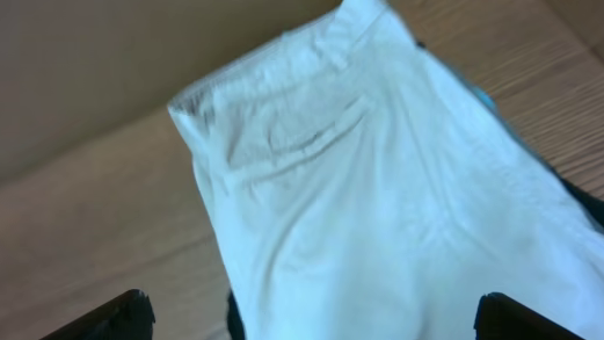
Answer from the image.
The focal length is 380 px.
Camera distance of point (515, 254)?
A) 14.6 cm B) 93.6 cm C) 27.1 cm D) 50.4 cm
C
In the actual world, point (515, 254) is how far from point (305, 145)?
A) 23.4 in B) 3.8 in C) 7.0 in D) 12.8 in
C
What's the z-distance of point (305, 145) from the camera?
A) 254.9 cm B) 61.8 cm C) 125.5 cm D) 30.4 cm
D
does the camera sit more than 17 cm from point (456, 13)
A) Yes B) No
A
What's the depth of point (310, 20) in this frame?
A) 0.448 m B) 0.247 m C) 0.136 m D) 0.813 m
A
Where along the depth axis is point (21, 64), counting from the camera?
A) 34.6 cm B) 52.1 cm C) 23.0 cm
A
